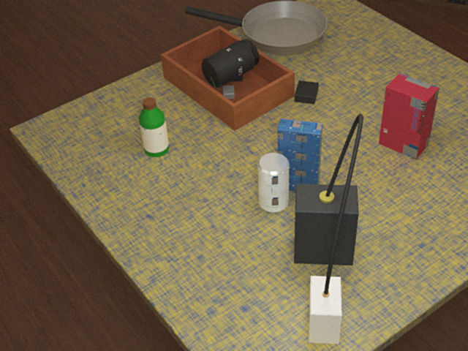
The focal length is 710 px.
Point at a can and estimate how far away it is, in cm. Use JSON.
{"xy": [273, 182], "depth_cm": 148.0}
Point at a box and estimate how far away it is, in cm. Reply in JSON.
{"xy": [300, 150], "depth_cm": 150.2}
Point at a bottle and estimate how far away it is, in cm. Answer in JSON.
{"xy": [153, 129], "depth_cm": 163.3}
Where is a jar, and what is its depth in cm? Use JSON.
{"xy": [230, 62], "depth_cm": 174.9}
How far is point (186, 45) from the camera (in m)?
1.900
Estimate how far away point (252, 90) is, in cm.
185.9
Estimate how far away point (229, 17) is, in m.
2.028
